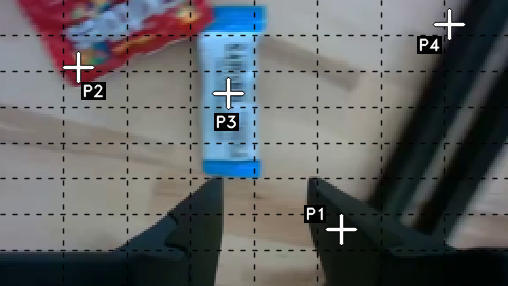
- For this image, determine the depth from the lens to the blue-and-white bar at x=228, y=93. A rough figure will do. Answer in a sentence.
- The blue-and-white bar at x=228, y=93 lies at roughly 16 centimetres from the camera.
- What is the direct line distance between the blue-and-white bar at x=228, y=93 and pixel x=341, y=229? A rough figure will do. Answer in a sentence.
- The actual distance between the blue-and-white bar at x=228, y=93 and pixel x=341, y=229 is close to 10 centimetres.
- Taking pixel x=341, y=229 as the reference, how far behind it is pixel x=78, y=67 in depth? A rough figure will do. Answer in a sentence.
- Behind pixel x=341, y=229, at a greater camera distance, sits pixel x=78, y=67, by 6 centimetres.
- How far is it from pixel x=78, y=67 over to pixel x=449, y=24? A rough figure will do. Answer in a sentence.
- The vector from pixel x=78, y=67 to pixel x=449, y=24 has a length of 22 centimetres.
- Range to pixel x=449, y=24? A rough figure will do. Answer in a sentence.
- Measured from the camera, pixel x=449, y=24 is 18 centimetres away.
